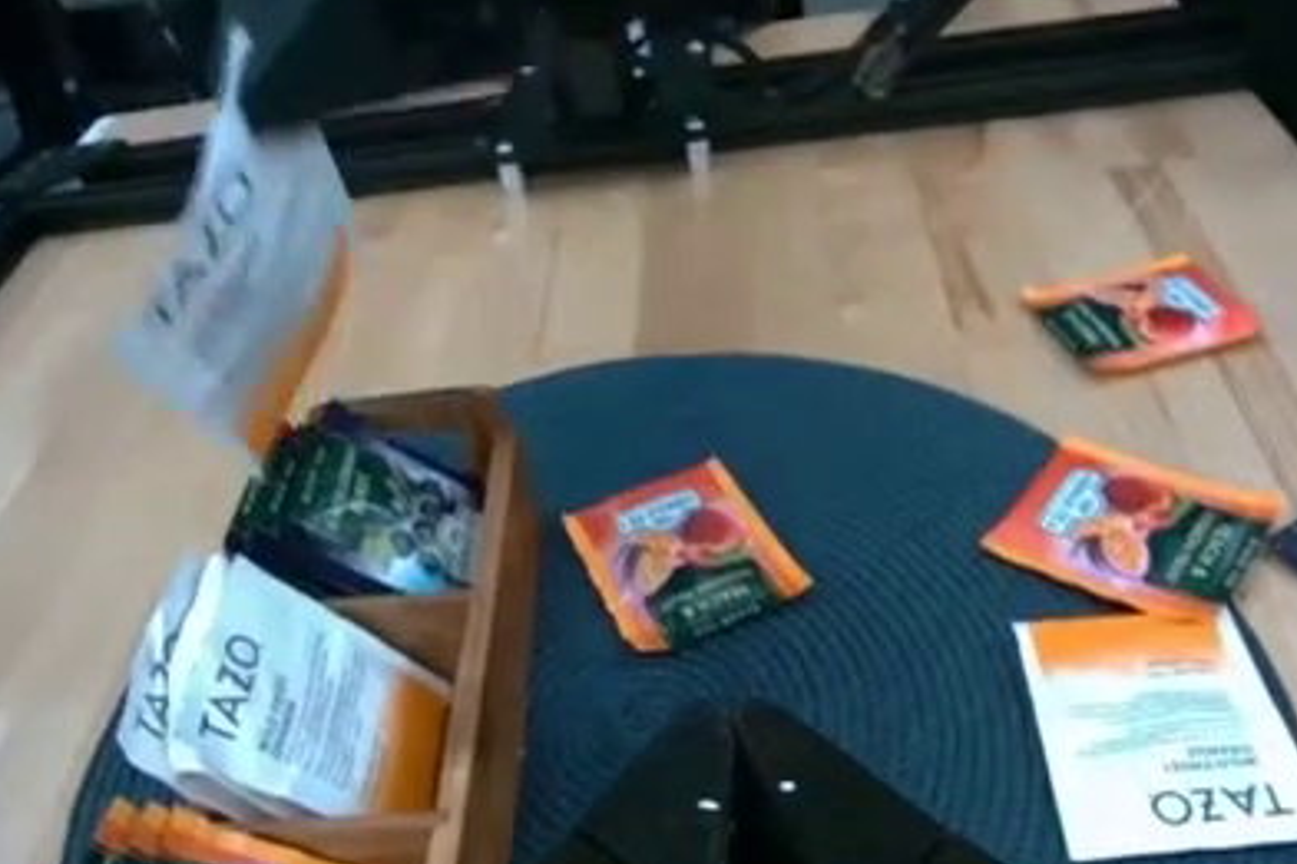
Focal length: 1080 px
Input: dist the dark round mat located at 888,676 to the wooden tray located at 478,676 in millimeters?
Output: approx 130 mm
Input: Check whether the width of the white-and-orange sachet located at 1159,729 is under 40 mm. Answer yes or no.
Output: No.
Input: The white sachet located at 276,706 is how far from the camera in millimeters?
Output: I'd estimate 293 mm.
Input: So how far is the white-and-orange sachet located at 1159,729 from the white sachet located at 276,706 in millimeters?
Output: It comes to 251 mm.
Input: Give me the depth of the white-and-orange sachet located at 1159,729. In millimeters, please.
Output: About 309 mm.
